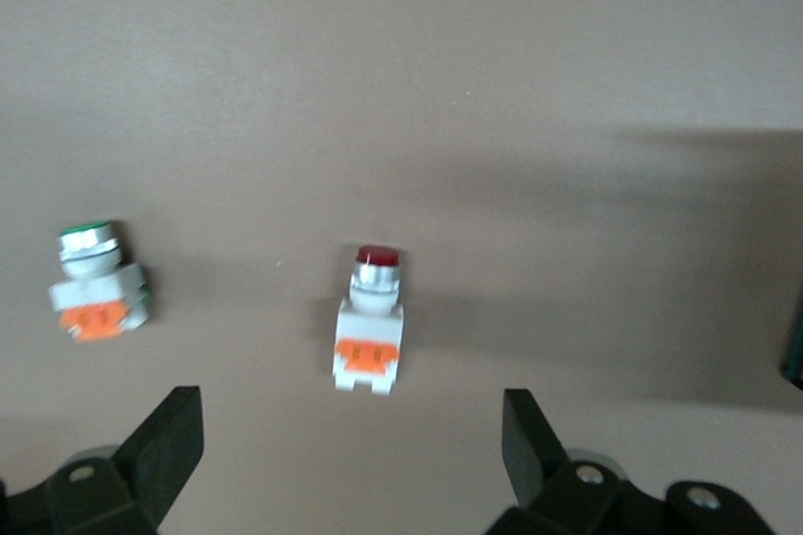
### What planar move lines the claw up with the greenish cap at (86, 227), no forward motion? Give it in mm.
left 156 millimeters and up 49 millimeters

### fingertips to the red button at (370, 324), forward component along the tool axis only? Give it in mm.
about 121 millimeters

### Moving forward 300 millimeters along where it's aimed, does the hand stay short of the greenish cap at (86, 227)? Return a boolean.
false

